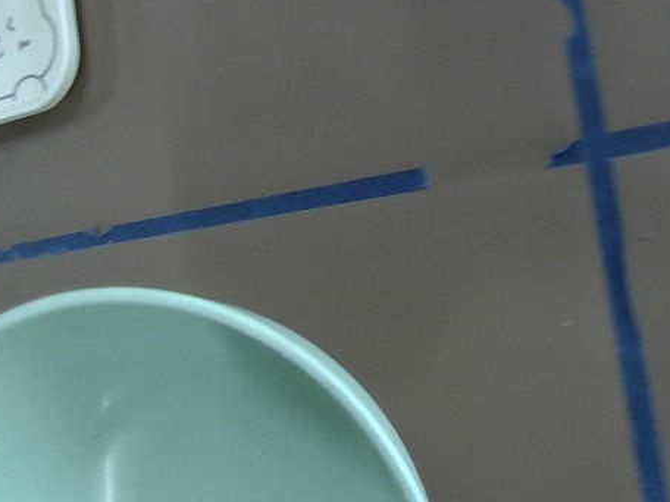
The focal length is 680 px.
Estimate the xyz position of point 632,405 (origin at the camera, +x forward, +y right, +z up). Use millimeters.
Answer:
(262, 116, -61)

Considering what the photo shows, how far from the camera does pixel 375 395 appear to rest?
314 mm

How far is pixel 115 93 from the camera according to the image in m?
0.376

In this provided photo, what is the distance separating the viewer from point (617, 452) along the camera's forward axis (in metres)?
0.265

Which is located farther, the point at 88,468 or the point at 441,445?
the point at 441,445

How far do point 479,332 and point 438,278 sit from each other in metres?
0.029

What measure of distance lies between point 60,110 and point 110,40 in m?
0.053

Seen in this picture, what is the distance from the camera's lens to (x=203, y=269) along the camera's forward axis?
35.6cm

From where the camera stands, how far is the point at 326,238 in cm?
32.0

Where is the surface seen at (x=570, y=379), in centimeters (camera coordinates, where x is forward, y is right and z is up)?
(27.2, 9.5, -5.2)

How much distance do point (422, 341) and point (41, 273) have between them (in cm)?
23.7

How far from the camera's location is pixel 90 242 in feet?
1.282

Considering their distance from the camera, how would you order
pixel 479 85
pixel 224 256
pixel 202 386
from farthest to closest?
pixel 224 256
pixel 479 85
pixel 202 386

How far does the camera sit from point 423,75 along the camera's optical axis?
0.960ft

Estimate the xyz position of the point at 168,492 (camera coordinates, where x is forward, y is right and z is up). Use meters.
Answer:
(0.206, -0.048, -0.070)

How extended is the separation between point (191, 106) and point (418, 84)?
4.89 inches

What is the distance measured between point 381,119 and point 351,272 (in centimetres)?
7.1

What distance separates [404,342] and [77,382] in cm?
14.7

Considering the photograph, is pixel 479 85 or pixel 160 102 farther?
pixel 160 102

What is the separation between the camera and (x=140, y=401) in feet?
0.674

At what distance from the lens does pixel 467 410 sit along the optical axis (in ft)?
0.963

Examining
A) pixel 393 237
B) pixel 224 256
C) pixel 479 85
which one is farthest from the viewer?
pixel 224 256

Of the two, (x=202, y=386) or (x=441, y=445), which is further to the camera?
(x=441, y=445)
